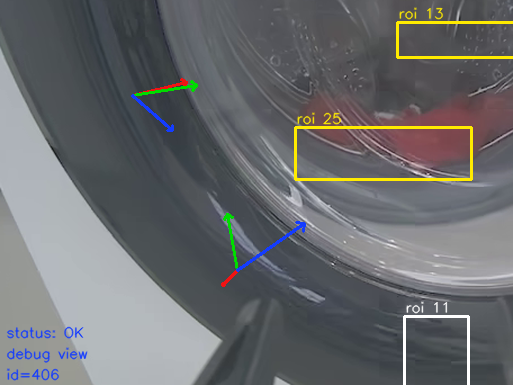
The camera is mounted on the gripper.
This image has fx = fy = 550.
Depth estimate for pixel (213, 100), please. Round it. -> 36 cm
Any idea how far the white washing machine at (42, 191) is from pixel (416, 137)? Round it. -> 26 cm
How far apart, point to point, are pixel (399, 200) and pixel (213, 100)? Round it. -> 14 cm
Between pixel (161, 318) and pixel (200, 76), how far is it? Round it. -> 19 cm
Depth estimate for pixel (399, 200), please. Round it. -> 37 cm
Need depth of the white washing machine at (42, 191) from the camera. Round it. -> 39 cm
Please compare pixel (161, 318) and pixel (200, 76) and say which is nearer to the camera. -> pixel (200, 76)
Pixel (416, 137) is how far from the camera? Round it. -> 40 cm
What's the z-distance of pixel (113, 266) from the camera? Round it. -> 41 cm
